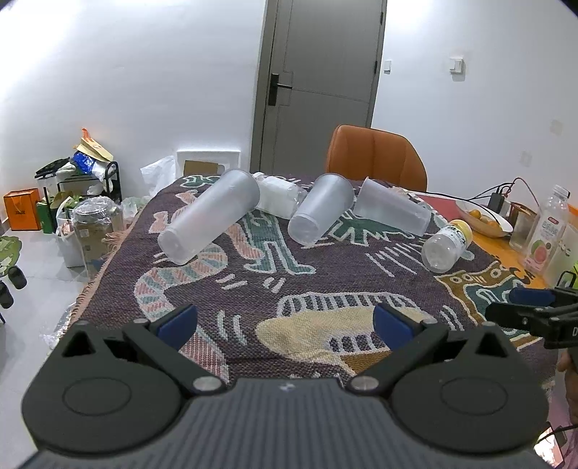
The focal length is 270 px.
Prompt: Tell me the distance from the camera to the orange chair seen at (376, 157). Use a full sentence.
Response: In camera coordinates, the orange chair seen at (376, 157) has a depth of 101.1 cm.

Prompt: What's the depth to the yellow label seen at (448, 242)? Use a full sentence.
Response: The yellow label seen at (448, 242) has a depth from the camera of 36.7 cm.

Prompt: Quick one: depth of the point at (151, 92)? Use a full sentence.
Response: The point at (151, 92) is at a depth of 141.6 cm.

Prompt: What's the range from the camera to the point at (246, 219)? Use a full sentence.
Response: The camera sees the point at (246, 219) at a depth of 45.9 cm.

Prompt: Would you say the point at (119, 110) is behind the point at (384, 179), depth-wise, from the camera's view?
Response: yes

